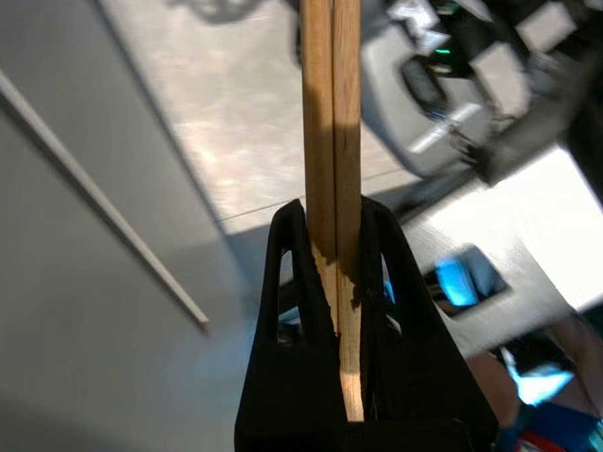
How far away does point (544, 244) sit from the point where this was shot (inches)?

11.6 in

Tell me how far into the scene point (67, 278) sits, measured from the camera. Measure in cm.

37.7 cm

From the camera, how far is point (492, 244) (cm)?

30.5 cm

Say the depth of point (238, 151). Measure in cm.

99.0 cm

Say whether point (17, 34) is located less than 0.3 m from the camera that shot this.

no

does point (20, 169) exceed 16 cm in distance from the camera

yes

